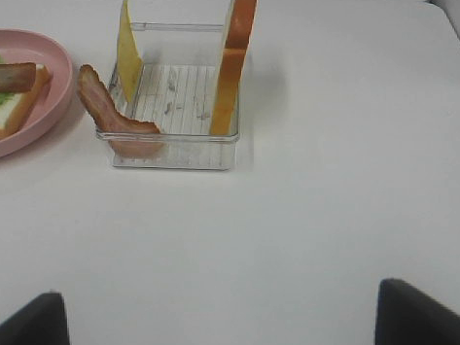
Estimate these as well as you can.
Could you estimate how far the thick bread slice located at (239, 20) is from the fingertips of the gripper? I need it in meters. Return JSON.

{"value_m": 0.355}

